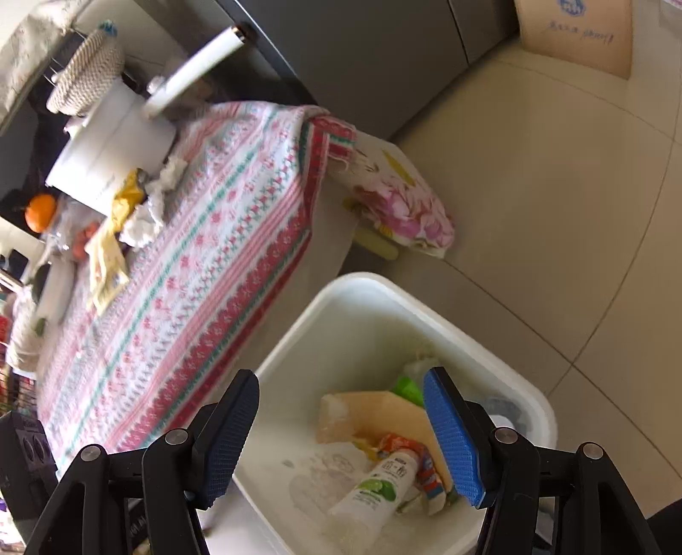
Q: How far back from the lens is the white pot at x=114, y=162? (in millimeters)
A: 383
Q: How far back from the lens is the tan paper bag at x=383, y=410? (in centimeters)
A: 34.7
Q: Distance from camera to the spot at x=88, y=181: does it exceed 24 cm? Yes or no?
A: Yes.
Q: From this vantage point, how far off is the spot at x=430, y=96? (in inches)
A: 23.9
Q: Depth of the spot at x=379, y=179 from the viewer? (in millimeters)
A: 342
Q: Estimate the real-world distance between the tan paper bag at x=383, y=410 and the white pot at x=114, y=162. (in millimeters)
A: 534
